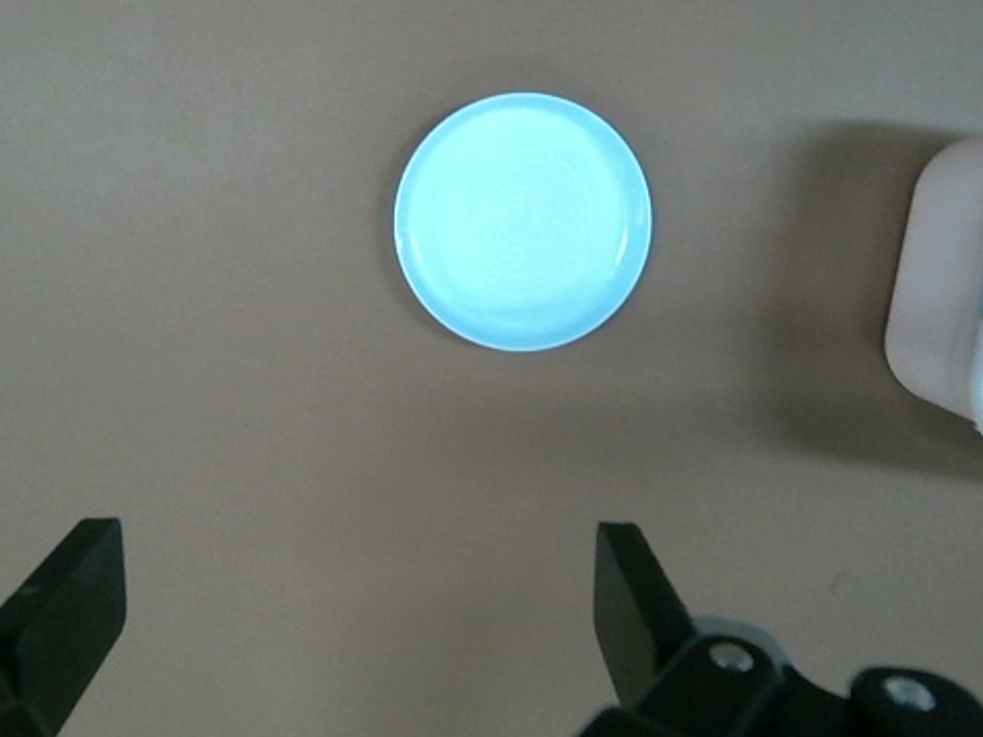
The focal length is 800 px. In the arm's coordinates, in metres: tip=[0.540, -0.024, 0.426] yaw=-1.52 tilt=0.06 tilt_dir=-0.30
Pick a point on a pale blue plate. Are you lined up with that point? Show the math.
Pale blue plate: pixel (523, 199)
Going straight down, the gripper lands at: (385, 330)
Error right in the picture ≈ 0.104 m
Error up in the picture ≈ 0.095 m
Picture right, in the arm's axes = (cos(yaw), sin(yaw)) = (cos(-1.52), sin(-1.52)) = (0.051, -0.999)
Picture up, in the arm's axes = (-sin(yaw), cos(yaw)) = (0.999, 0.051)
Move = error right · picture right + error up · picture up = 0.104 · (0.051, -0.999) + 0.095 · (0.999, 0.051) = (0.100, -0.099) m
New position = tip + move = (0.540, -0.024) + (0.100, -0.099) = (0.640, -0.123) m
Distance to move = √(0.100² + (-0.099)²) = 0.141 m
Lined up (within 0.02 m)? 0.141 ≥ 0.02, so no
